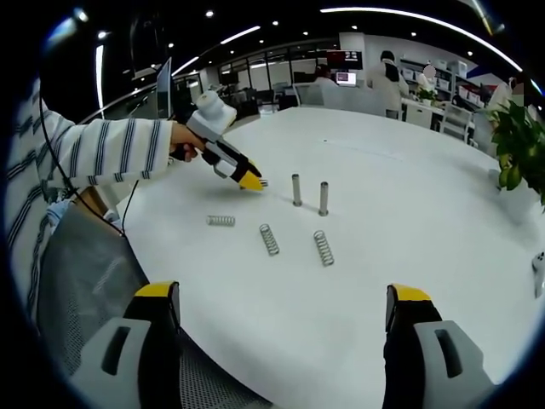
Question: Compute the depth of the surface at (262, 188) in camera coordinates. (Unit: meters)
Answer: 0.347 m

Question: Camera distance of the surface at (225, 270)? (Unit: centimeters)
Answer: 23.2 cm

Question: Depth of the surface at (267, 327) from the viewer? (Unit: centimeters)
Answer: 16.7 cm

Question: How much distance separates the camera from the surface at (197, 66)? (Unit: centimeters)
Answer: 400.6 cm

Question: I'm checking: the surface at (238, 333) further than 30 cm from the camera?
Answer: nope

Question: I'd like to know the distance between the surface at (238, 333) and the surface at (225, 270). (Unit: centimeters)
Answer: 9.3 cm

